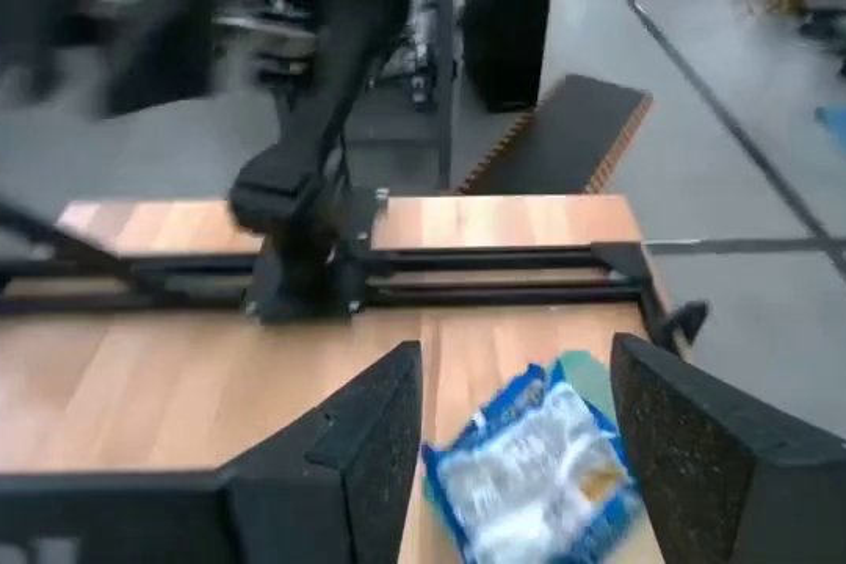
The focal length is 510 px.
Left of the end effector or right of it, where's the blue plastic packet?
Right
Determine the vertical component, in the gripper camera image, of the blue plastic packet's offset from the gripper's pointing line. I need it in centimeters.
Down by 17 cm
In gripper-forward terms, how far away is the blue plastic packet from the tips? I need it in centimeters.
15 cm
